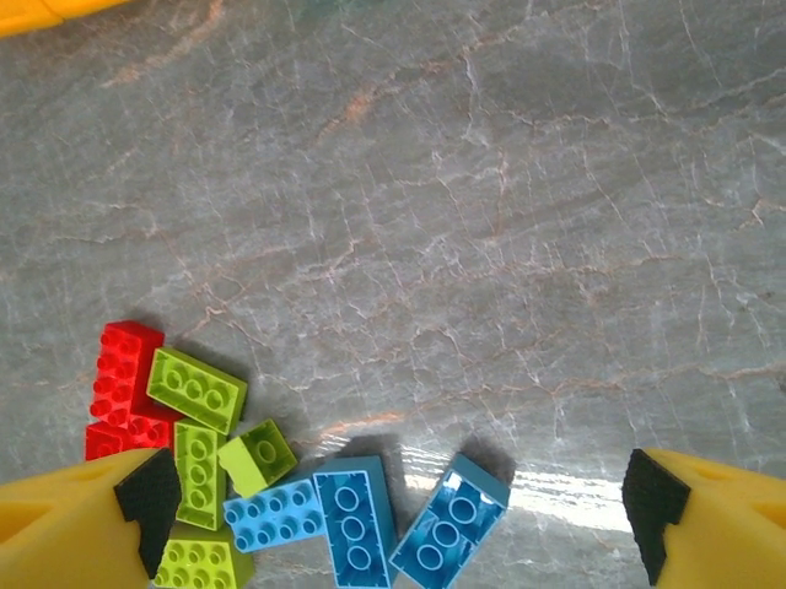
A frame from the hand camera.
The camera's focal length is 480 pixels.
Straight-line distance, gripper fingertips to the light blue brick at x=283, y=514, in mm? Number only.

206

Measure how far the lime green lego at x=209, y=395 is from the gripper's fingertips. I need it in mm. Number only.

229

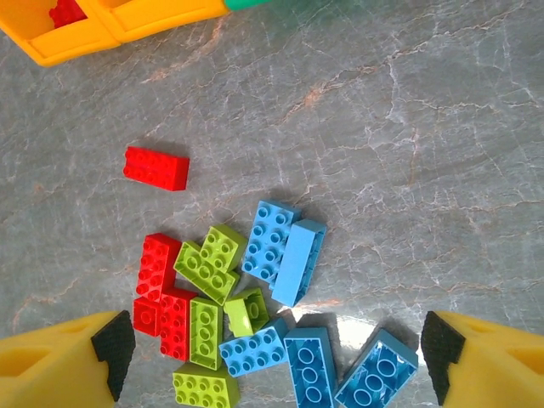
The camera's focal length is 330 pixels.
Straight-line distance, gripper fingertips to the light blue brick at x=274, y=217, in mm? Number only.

172

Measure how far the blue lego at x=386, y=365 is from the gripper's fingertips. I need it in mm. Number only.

190

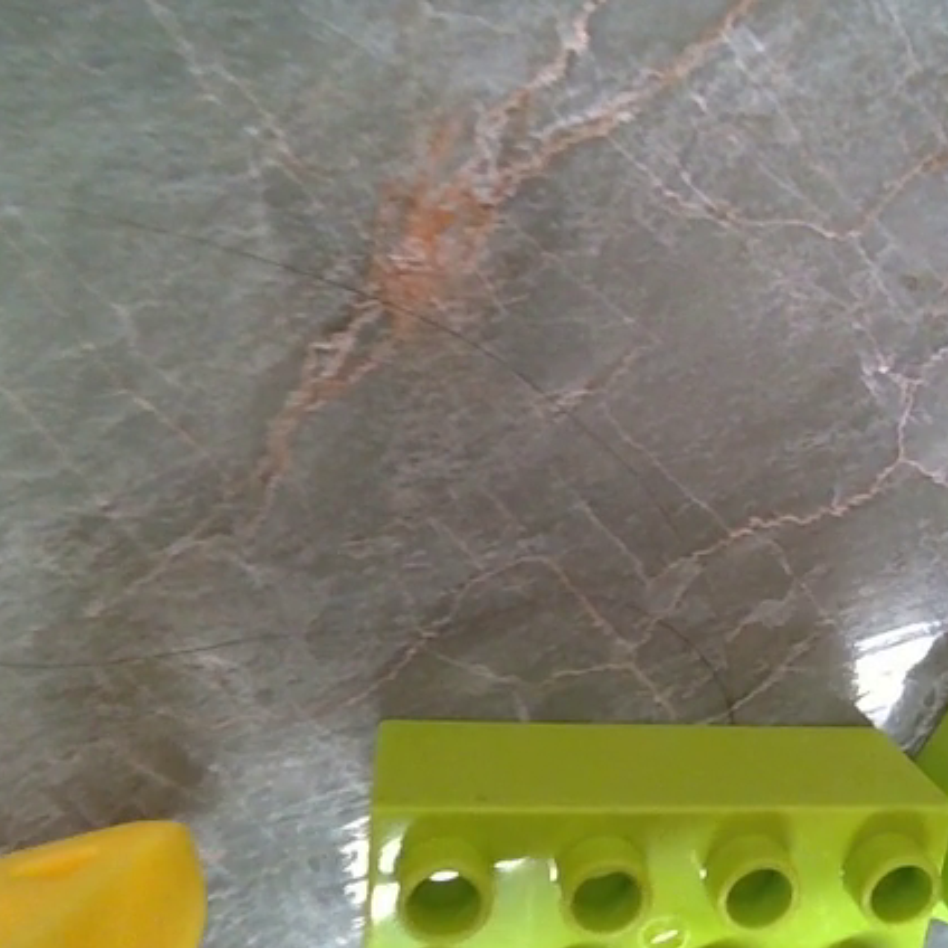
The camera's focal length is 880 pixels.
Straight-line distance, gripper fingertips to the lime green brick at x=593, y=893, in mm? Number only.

3

